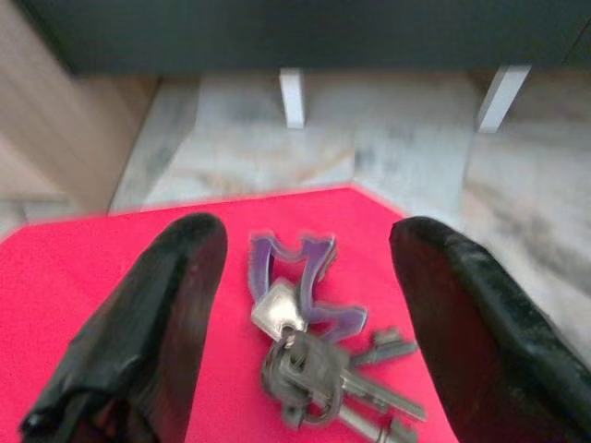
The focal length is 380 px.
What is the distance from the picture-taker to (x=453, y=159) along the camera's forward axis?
30.23 inches

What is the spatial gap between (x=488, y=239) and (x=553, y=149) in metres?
0.279

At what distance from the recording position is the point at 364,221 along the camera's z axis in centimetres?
19.1

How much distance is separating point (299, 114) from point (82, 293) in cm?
68.6

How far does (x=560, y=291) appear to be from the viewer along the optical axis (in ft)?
1.974

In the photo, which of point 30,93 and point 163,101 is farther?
point 163,101

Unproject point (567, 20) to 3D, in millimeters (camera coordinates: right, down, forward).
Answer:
(370, -265, 497)

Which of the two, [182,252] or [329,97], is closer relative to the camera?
[182,252]

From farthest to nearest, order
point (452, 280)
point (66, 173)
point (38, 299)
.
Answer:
point (66, 173) > point (38, 299) > point (452, 280)

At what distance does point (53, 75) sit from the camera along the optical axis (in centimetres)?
61.1

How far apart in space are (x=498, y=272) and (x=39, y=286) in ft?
0.694

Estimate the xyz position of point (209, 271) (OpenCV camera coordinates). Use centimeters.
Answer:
(-1.9, 1.3, 8.5)

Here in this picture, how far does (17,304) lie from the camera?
0.188 metres

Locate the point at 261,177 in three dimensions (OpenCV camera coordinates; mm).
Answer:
(-66, -83, 781)

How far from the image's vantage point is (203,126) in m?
0.872

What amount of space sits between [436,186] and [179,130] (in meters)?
0.586

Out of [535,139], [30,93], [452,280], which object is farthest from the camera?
[535,139]

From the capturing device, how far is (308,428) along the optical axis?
140mm

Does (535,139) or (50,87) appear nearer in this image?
(50,87)

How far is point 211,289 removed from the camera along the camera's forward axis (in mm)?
89

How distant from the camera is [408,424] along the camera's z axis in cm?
13.7

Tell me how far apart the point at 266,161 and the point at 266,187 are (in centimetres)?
7.2

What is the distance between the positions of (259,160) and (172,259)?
0.750m
